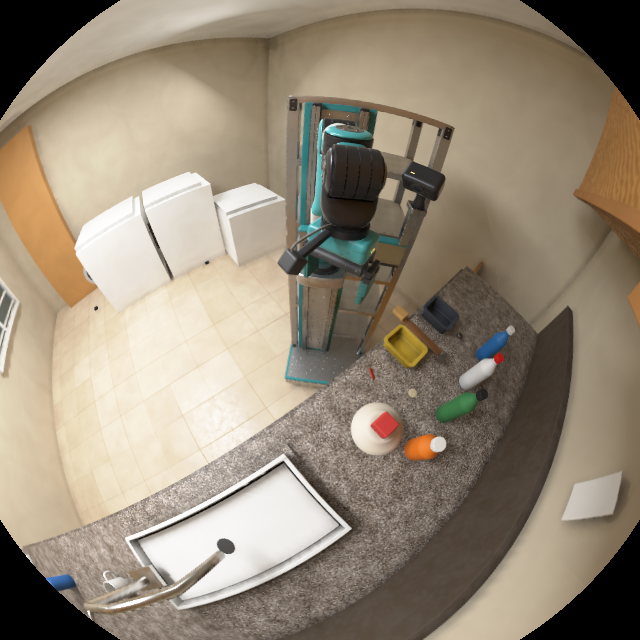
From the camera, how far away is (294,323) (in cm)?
142.2

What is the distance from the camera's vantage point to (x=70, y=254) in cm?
148.1

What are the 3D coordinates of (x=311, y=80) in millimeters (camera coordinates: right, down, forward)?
(-89, -2500, 1422)

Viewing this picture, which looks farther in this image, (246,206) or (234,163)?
(234,163)

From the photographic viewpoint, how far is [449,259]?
161.1 centimetres

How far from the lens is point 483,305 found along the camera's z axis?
1007 millimetres

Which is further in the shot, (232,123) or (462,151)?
(232,123)

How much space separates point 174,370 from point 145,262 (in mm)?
1171

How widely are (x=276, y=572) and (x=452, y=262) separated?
2087mm

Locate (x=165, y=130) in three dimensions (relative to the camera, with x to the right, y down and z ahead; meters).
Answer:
(-1.818, -2.230, 1.555)

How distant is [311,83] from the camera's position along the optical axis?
4.761 feet

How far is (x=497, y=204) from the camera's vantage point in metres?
1.052

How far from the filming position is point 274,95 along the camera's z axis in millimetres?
1879

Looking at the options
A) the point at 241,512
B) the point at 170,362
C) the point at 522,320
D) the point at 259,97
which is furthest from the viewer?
the point at 259,97

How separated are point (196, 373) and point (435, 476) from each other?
1743mm

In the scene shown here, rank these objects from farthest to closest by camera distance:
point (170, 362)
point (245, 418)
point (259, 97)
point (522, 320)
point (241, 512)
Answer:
1. point (259, 97)
2. point (170, 362)
3. point (245, 418)
4. point (522, 320)
5. point (241, 512)

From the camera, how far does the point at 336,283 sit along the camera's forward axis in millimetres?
772

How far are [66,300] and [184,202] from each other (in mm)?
2361

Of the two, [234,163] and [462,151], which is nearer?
[462,151]

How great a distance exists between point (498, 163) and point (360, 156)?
1524 mm

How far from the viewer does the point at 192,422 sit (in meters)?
1.390

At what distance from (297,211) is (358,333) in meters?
0.910

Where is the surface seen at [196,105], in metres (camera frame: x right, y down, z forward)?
(-1.475, -2.562, 1.547)
